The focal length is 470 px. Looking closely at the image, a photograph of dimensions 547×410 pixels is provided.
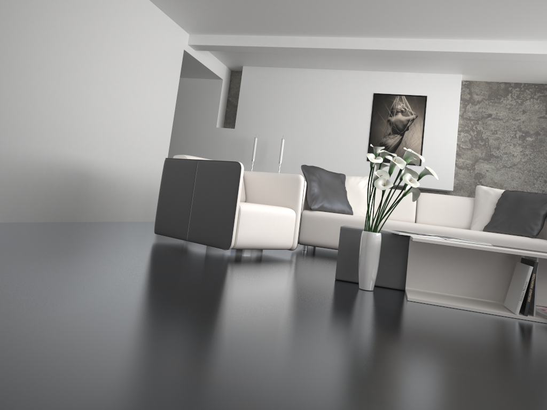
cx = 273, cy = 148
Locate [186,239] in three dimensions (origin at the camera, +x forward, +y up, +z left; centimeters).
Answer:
(349, -67, 65)

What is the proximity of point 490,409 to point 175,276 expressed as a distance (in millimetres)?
1523

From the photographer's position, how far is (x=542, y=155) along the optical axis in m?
6.40

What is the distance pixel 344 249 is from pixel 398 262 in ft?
1.04

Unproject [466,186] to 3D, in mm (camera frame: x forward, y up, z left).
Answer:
(6600, -533, -2702)

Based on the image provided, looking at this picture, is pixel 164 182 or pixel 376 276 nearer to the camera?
pixel 376 276

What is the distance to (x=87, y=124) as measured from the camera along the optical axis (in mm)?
4497

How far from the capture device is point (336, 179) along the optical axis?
4736 millimetres

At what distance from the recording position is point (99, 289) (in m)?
1.78

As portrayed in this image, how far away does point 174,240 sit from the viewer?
3.89m

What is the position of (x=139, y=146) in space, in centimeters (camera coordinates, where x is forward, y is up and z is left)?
(538, 3, 154)

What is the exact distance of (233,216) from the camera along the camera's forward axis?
3.21m

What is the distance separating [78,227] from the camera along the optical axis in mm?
3966

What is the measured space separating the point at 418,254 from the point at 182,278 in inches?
52.1

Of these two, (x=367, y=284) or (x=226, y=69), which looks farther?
(x=226, y=69)

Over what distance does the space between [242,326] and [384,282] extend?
143 centimetres

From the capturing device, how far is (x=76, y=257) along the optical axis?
2.45 m

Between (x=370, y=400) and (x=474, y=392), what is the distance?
1.03ft

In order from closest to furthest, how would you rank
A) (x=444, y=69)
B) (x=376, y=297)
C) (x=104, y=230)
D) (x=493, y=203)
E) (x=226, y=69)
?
1. (x=376, y=297)
2. (x=104, y=230)
3. (x=493, y=203)
4. (x=444, y=69)
5. (x=226, y=69)

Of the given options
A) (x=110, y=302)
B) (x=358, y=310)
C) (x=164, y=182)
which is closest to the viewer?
(x=110, y=302)

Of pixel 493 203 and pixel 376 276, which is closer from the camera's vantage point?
pixel 376 276

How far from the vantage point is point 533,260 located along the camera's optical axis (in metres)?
2.33

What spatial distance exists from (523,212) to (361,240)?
2.35 m
